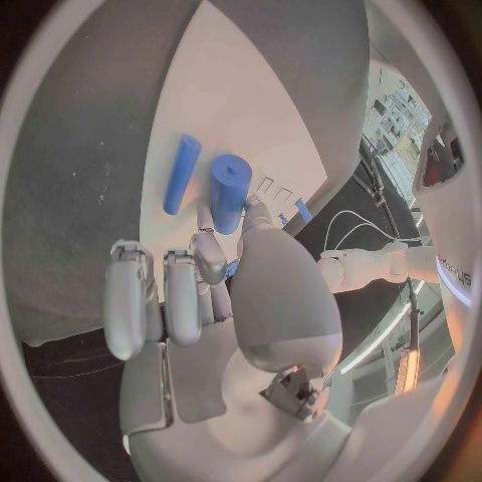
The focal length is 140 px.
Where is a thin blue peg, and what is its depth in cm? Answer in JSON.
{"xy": [181, 174], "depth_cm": 8.1}
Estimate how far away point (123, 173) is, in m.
0.070
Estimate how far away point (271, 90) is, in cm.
7.9
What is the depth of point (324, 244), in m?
0.701
